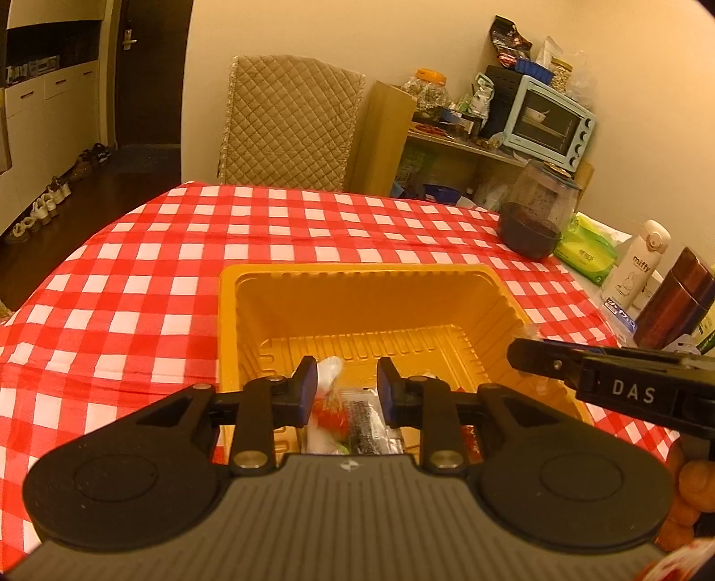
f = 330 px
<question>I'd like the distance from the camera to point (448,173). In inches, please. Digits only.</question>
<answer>55.7</answer>
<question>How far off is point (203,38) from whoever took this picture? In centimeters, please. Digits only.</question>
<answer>88.9</answer>
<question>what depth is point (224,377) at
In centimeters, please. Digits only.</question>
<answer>18.6</answer>
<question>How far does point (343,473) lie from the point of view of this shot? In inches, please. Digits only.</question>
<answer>2.2</answer>
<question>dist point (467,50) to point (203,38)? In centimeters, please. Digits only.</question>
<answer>104.1</answer>
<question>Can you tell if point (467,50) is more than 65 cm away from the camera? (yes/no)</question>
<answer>yes</answer>
